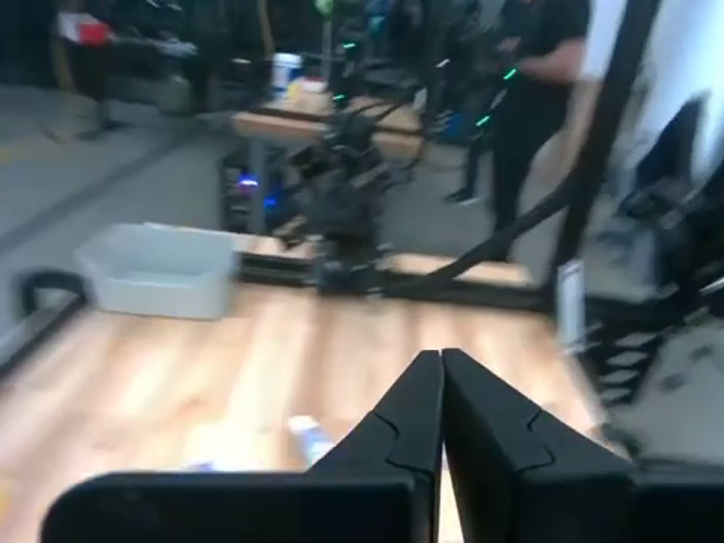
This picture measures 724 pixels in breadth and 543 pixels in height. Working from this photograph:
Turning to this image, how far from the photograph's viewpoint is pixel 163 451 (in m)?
0.518

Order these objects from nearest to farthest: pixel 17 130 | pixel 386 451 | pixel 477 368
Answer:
pixel 386 451
pixel 477 368
pixel 17 130

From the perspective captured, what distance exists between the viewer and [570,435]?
0.064 m

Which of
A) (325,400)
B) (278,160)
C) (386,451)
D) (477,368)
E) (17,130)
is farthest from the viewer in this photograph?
(17,130)

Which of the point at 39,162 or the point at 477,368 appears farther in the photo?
the point at 39,162

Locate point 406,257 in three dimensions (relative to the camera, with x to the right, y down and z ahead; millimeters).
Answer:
(93, -29, 995)

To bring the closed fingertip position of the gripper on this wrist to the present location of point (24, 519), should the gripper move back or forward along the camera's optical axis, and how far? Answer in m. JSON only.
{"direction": "forward", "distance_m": 0.332}

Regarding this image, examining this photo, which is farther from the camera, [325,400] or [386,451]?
[325,400]

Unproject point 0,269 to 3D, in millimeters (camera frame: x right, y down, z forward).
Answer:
(-1650, -9, 2357)

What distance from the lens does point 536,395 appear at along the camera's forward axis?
648mm

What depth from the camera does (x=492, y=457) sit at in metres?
0.066

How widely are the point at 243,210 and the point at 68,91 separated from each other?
329.1cm

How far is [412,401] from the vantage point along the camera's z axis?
3.03 inches

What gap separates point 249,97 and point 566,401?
4398mm

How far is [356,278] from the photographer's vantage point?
0.837 metres

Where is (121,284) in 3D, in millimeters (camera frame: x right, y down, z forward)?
(-332, 18, 702)

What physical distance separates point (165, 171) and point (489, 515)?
4.113 metres

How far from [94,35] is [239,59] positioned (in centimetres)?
115.8

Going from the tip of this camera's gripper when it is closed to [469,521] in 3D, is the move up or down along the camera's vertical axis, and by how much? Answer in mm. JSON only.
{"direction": "down", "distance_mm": 22}

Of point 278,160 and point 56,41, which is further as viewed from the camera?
point 56,41

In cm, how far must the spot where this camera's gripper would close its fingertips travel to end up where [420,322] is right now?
68.8

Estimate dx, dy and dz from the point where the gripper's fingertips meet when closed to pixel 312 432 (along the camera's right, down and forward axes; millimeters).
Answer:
(-71, 155, 428)

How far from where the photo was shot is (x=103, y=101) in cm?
465.4

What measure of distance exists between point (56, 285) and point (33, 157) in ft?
12.055

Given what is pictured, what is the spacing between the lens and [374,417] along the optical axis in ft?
0.237

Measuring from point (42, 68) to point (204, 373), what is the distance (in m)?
5.059

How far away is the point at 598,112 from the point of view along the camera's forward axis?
2.288 feet
